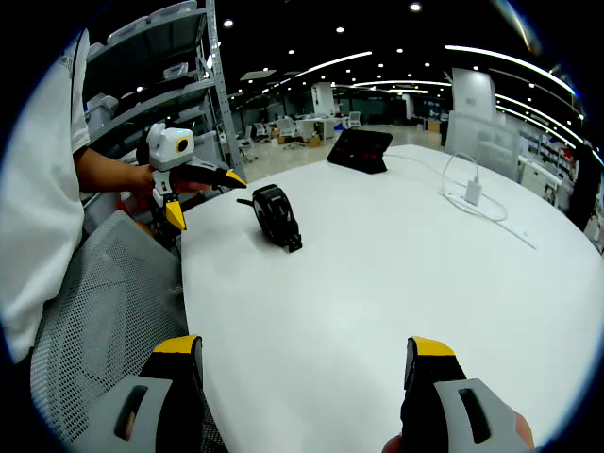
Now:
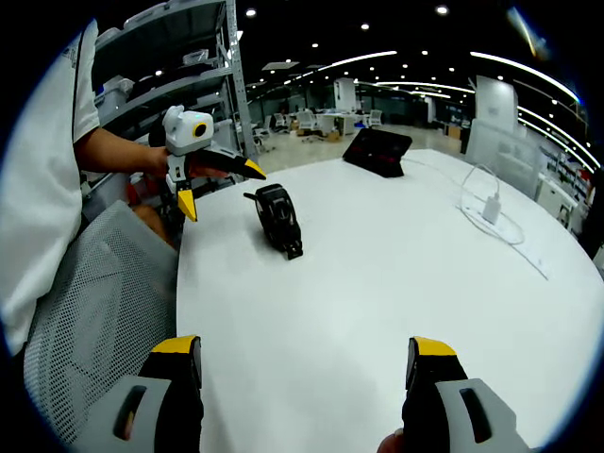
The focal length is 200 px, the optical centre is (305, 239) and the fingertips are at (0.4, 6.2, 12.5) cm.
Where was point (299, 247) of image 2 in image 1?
[298, 240]
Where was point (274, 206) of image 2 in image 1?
[272, 203]
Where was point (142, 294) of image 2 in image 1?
[146, 301]
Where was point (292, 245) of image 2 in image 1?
[291, 239]
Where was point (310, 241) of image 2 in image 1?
[307, 236]
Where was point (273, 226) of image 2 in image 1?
[272, 223]
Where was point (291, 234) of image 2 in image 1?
[290, 229]
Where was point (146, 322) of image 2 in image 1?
[155, 328]
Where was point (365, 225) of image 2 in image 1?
[356, 216]
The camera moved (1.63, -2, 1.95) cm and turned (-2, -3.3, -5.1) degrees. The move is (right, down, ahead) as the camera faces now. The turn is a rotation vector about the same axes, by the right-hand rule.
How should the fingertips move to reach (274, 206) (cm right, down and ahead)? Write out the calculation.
In image 1: (272, 203)
Lens distortion: too large to triangulate
Estimated depth ≈ 27.9 cm
Right of the camera = (x − centre x) × depth / focal length = (274 − 305) × 27.9 / 200 = -4.3 cm
Down from the camera = (y − centre y) × depth / focal length = (206 − 239) × 27.9 / 200 = -4.6 cm
From the fingertips = (right, down, depth) − fingertips = (-4.3, -4.6, 27.9) − (0.4, 6.2, 12.5) = (-4.7, -10.8, 15.4) cm
Would closing now pinch that exact spot? no
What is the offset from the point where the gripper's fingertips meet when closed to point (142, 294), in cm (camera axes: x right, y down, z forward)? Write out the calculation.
In image 1: (146, 301)
Lens distortion: too large to triangulate
Estimated depth ≈ 21.6 cm
Right of the camera ≈ -24.4 cm
Down from the camera ≈ 8.3 cm
From the fingertips = (right, down, depth) − fingertips = (-24.4, 8.3, 21.6) − (0.4, 6.2, 12.5) = (-24.8, 2.1, 9.1) cm
Would closing now pinch that exact spot? no
